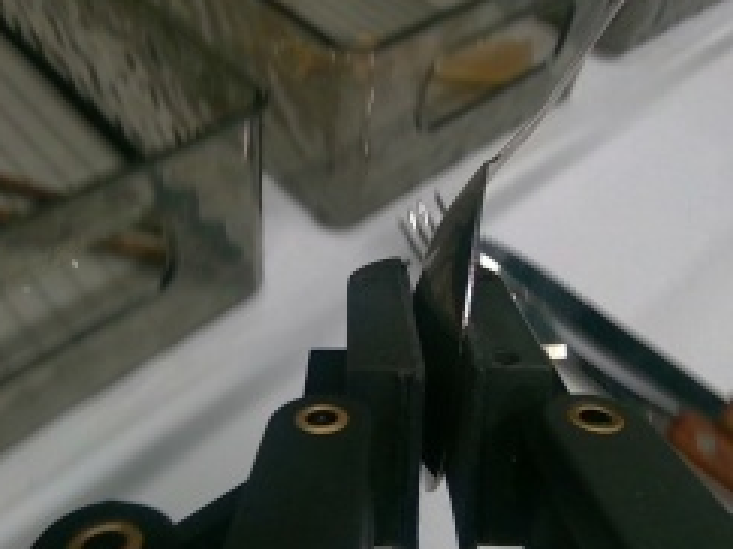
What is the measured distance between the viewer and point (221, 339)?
205 millimetres

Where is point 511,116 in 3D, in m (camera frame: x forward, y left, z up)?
(0.274, -0.061, 0.066)

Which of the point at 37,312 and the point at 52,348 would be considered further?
the point at 37,312

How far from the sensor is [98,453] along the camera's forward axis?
0.178 metres

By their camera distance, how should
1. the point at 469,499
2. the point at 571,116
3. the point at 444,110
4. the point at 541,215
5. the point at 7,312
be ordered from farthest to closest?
the point at 571,116 > the point at 541,215 > the point at 444,110 > the point at 7,312 > the point at 469,499

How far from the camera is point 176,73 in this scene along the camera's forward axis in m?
0.192

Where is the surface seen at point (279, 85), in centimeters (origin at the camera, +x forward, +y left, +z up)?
(21.2, 2.9, 6.1)

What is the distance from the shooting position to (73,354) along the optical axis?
0.167 meters

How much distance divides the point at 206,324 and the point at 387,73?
96 millimetres

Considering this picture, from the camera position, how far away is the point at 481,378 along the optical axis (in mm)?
76

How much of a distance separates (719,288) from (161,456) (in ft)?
0.664

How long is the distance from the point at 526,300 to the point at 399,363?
0.153m

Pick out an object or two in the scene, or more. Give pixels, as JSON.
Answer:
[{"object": "thin metal utensil", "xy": [535, 122]}]

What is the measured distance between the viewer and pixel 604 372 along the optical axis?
0.679ft

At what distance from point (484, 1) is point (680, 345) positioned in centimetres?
13.2

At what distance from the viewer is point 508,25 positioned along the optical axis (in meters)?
0.222

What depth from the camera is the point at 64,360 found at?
166 millimetres

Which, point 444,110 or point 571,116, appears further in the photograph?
point 571,116
